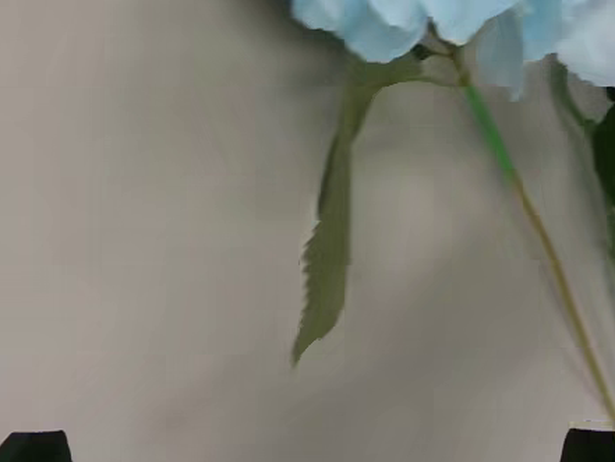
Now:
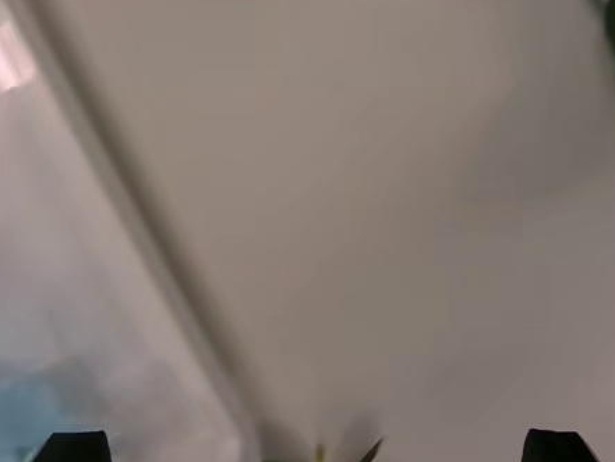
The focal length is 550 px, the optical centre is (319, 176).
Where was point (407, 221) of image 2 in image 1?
[325, 411]
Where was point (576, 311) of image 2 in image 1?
out of view
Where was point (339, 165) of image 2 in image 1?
[227, 333]
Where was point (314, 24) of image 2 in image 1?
[198, 114]
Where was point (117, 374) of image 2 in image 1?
out of view
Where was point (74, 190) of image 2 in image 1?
out of view
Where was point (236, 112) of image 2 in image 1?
[59, 250]
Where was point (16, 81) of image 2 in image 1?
out of view
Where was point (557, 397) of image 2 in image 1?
out of view
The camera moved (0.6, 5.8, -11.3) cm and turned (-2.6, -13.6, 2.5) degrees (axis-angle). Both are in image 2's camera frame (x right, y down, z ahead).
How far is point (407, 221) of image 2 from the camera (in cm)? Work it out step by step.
Same point in image 1: (325, 411)
Lens distortion: small
Without the rotation = (325, 411) rotated by (2.6, 13.6, -2.5) degrees = (467, 386)
Parallax in y = 386 − 221 = 165 px
Pixels from centre = 386 − 176 = 210 px
Depth = (focal length × move down − pixels from centre × move ahead) ÷ parallax = (550 × 5.8 − 210 × (-11.3)) ÷ 165 = (3190 − (-2373)) ÷ 165 = 5563 ÷ 165 = 33.7 cm
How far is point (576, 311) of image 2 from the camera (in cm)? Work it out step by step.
Same point in image 1: out of view, so can't triangulate
Depth ≈ 34.6 cm
